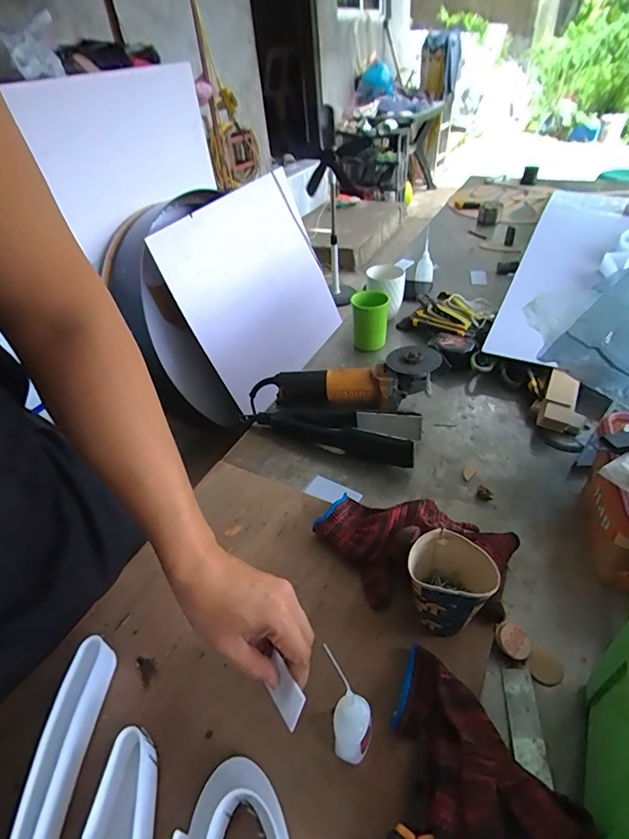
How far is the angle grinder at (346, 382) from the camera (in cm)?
76.5
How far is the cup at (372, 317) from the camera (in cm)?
91.0
